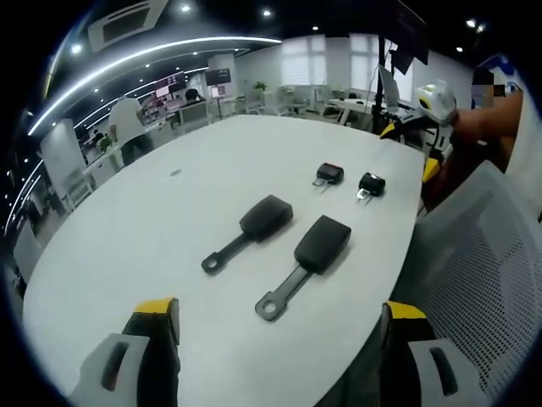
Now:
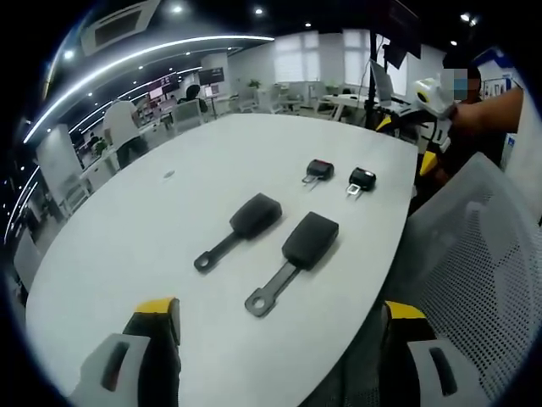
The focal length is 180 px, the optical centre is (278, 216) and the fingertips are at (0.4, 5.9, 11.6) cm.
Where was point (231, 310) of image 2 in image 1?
[239, 313]
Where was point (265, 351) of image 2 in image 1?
[275, 356]
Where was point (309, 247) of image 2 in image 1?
[322, 250]
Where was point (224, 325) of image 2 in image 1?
[233, 328]
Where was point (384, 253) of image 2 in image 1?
[394, 258]
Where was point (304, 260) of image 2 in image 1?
[316, 264]
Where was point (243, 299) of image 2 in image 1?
[253, 303]
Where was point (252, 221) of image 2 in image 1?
[263, 223]
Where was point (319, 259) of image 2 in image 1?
[331, 263]
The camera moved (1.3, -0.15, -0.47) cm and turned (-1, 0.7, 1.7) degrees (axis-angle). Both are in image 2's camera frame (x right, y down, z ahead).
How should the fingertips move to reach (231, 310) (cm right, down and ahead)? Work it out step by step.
Match in image 1: (239, 313)
Lens distortion: too large to triangulate
Estimated depth ~ 18.2 cm
Right of the camera ~ -5.4 cm
Down from the camera ~ 10.9 cm
From the fingertips = (right, down, depth) - fingertips = (-5.4, 10.9, 18.2) - (0.4, 5.9, 11.6) = (-5.8, 5.0, 6.6) cm
Would the fingertips close on that exact spot? no
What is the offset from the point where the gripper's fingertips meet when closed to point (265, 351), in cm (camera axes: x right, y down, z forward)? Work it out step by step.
Match in image 1: (275, 356)
Lens distortion: too large to triangulate
Estimated depth ~ 14.7 cm
Right of the camera ~ -1.3 cm
Down from the camera ~ 13.9 cm
From the fingertips = (right, down, depth) - fingertips = (-1.3, 13.9, 14.7) - (0.4, 5.9, 11.6) = (-1.7, 8.0, 3.1) cm
Would the fingertips close on that exact spot? no
